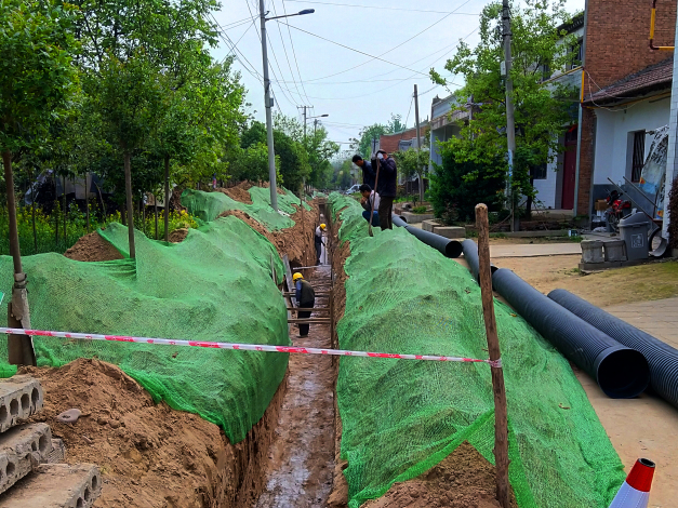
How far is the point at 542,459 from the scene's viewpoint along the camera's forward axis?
13.1ft

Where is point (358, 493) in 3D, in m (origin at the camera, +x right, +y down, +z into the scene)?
(0.12, 1.51, 4.18)

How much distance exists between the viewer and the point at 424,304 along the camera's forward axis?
22.3 ft

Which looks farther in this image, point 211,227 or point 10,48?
point 211,227

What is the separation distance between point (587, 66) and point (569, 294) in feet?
52.8

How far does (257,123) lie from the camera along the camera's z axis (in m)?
48.6

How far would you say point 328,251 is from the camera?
78.1 feet

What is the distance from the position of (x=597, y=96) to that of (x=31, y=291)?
1874cm

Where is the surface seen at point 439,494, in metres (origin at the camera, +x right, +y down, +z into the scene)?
(0.57, 1.36, 3.71)

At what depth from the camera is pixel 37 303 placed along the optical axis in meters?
6.62

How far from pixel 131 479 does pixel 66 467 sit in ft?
2.50

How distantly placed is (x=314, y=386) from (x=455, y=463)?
6149mm

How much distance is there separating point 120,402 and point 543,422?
2.97 m

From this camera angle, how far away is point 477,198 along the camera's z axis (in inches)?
876

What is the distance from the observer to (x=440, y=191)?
23087mm

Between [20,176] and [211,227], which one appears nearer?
[211,227]

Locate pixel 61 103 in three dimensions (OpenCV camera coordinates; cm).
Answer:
(-240, -129, 620)

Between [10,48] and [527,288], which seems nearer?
[10,48]

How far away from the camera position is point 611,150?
21.7m

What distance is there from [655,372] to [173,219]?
50.1 feet

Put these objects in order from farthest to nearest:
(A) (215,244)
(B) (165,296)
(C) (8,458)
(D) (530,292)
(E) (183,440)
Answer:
1. (A) (215,244)
2. (D) (530,292)
3. (B) (165,296)
4. (E) (183,440)
5. (C) (8,458)

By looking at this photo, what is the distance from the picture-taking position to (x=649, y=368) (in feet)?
20.2

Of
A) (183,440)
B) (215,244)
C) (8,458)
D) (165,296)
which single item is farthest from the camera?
(215,244)
